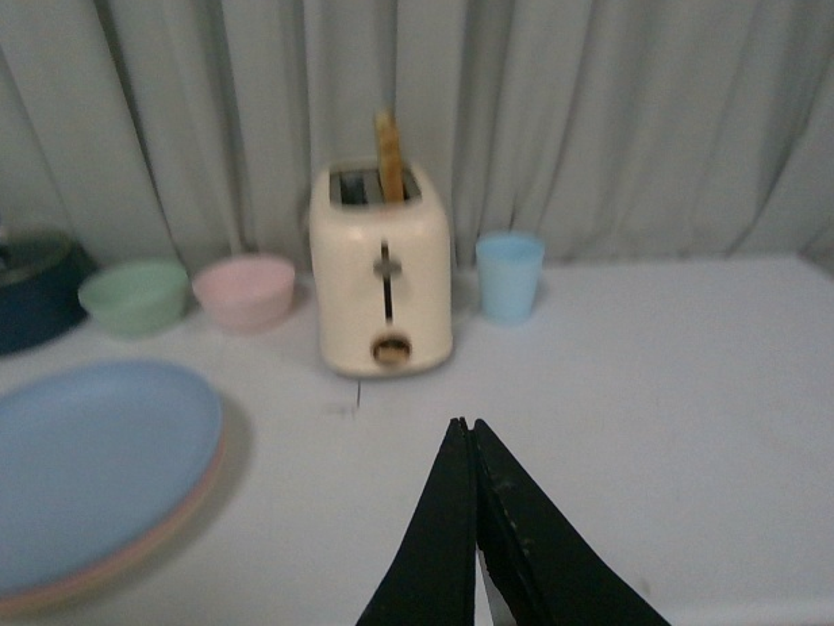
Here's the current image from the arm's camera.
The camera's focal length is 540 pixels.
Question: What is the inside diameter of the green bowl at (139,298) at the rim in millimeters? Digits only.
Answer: 111

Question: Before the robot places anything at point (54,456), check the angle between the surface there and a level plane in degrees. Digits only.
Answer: 2

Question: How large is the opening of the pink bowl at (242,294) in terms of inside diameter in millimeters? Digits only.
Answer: 115

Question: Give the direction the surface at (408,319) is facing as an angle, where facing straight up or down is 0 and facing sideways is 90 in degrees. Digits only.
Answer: 87

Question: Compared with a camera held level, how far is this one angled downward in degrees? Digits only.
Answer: 30

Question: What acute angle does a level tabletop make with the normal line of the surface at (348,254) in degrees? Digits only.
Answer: 7

